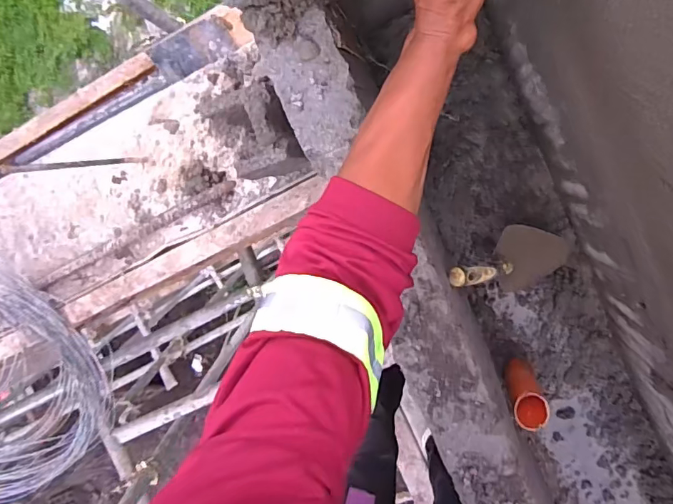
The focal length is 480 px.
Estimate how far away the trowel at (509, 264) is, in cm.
75.8
